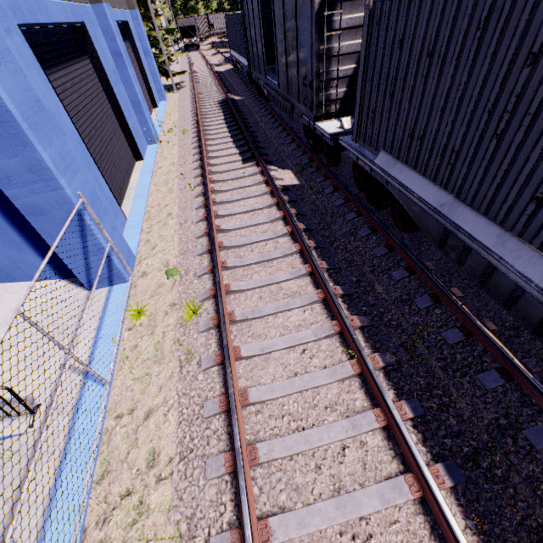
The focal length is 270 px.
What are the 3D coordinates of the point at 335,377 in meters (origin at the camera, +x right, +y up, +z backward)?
(0.99, -1.64, -4.18)

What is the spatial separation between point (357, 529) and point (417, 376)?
7.03 feet

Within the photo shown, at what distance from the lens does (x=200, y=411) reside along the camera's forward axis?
163 inches

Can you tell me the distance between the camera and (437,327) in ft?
15.5

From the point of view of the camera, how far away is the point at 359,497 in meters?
3.18

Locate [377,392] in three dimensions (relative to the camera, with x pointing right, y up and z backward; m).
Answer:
(1.51, -1.73, -3.89)

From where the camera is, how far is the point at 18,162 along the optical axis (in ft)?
14.3

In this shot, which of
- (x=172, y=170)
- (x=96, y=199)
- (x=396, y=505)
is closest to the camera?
(x=396, y=505)

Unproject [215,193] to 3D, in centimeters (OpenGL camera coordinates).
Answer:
(-187, 257, -899)

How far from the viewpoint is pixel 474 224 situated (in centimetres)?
400

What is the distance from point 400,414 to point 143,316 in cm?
496

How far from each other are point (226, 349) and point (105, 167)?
772 cm

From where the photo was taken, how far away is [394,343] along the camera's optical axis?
4613 millimetres

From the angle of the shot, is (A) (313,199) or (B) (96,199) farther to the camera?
(A) (313,199)

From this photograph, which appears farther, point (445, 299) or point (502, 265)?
point (445, 299)

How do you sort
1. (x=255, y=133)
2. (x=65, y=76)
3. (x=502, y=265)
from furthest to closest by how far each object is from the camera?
(x=255, y=133) > (x=65, y=76) > (x=502, y=265)

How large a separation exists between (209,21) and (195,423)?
86.1 metres

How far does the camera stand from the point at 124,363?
4535 mm

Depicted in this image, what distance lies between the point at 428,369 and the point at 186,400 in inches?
152

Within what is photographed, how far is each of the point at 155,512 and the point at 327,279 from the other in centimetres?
431

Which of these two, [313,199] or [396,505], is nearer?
[396,505]

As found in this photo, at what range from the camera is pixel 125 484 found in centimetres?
363

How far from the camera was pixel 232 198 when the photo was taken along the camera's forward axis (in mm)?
8508
